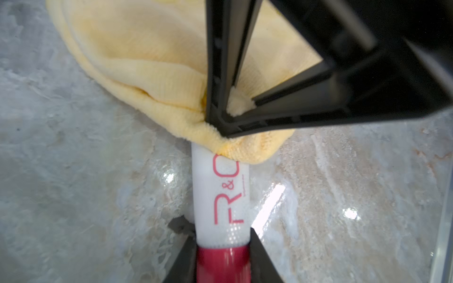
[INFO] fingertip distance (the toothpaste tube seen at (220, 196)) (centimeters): 3.1
